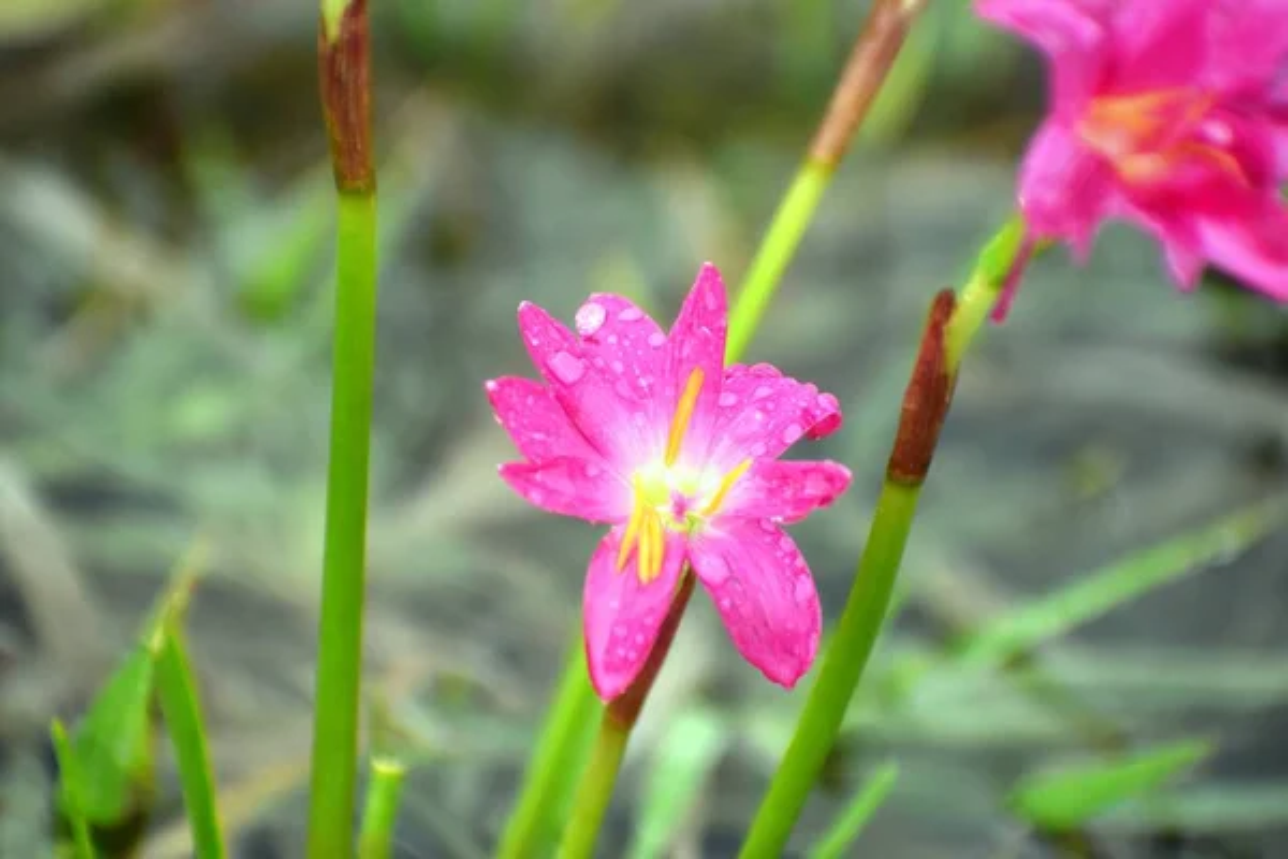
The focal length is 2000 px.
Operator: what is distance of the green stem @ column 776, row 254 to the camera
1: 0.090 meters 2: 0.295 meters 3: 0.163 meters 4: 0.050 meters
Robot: 2: 0.295 meters
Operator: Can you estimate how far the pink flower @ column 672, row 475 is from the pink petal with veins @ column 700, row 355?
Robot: 0.015 meters
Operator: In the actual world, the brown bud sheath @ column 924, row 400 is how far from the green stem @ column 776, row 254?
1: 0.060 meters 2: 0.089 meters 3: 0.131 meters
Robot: 1: 0.060 meters
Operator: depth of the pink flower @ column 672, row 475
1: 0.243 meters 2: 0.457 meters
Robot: 1: 0.243 meters
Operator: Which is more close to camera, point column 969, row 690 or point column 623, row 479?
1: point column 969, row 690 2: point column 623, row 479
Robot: 2: point column 623, row 479
